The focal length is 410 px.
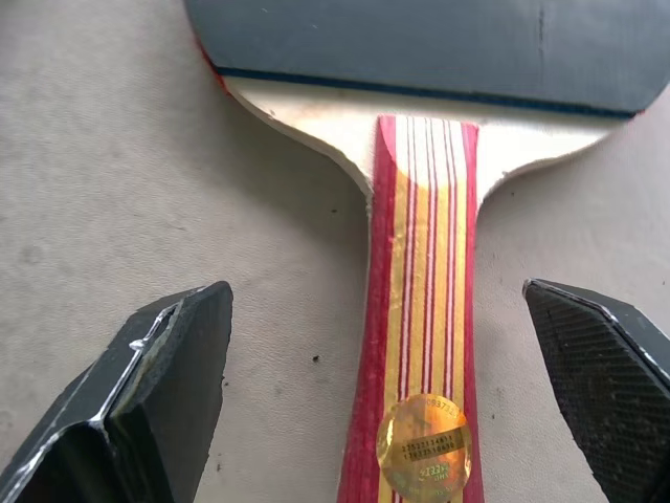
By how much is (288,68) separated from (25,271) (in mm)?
86

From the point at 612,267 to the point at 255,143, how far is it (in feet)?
0.376

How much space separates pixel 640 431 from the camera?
6.3 centimetres

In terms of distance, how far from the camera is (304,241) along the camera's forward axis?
0.114 m

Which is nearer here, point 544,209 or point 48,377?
point 48,377

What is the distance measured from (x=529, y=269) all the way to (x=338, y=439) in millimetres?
73

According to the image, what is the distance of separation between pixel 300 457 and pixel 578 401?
63 mm

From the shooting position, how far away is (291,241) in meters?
0.114

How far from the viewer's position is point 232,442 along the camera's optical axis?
0.101 m

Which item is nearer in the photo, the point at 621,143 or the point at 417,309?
the point at 417,309

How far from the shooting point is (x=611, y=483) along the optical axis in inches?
2.71

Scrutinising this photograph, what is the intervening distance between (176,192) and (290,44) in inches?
2.03

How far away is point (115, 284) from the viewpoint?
0.350 feet

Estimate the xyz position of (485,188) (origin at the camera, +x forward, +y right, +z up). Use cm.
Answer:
(10.8, 4.1, 1.7)

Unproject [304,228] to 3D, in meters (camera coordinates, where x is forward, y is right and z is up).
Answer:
(0.115, -0.007, 0.006)

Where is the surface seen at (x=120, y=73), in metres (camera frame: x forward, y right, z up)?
(0.118, -0.060, 0.052)

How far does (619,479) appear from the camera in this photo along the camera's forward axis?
68 mm

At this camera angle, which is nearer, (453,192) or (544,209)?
(453,192)

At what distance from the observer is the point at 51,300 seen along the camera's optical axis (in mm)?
104

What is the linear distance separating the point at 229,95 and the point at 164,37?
2.7cm

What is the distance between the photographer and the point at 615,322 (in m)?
0.070
